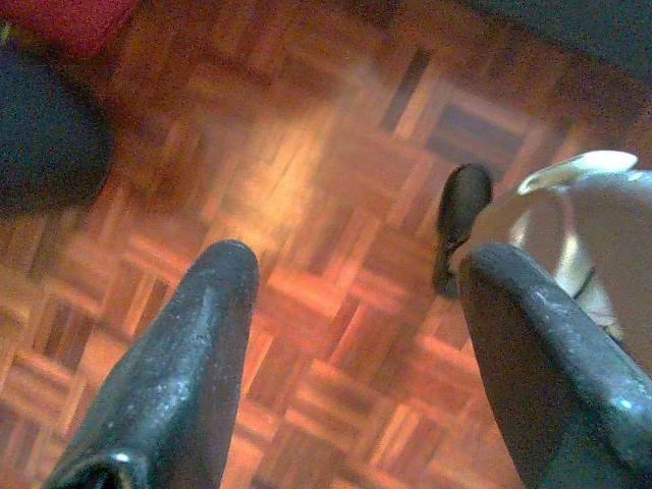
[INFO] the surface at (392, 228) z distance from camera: 0.624 m
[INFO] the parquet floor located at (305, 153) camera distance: 0.629 m
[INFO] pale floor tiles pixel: not found
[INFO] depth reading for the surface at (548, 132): 0.582 m
